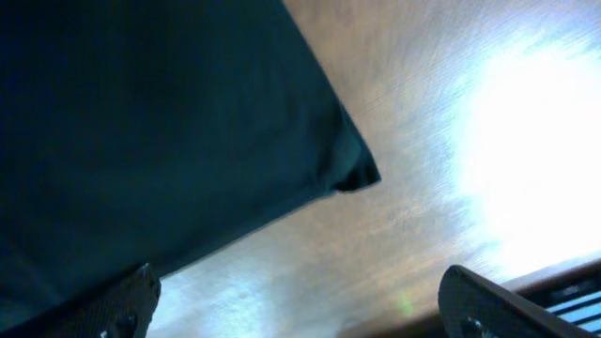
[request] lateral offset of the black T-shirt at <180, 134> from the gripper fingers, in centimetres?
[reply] Left 10.1 cm
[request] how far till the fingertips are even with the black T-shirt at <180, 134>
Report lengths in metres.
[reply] 0.175 m
